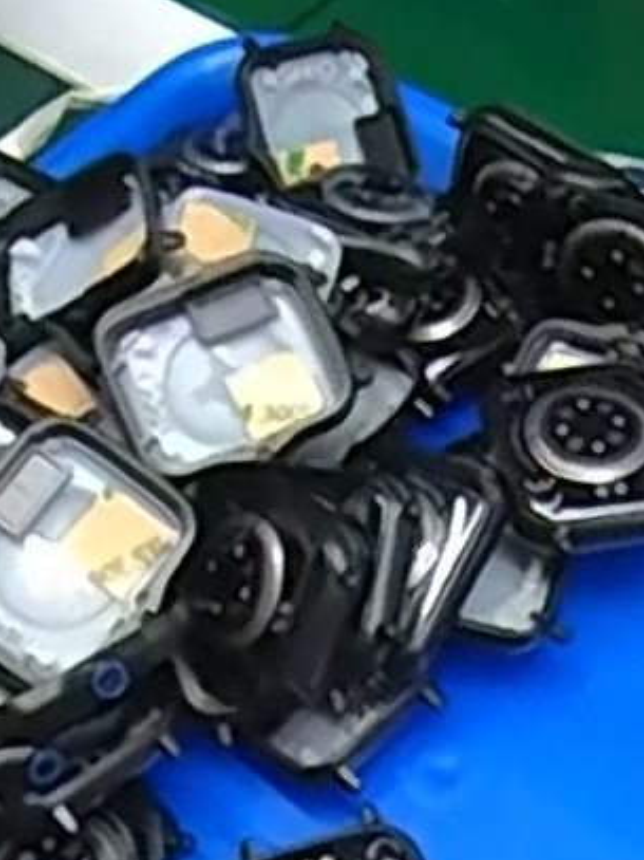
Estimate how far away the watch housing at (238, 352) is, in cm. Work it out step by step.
Endpoints: (113, 406), (335, 331)
True span ≈ 4.5 cm
Apparent span = √((335 − 113)² + (406 − 331)²) = 234 px
Focal length ≈ 1660 px
Distance from the camera = focal length × true span / apparent span = 1660 × 4.5 / 234 = 31.9 cm
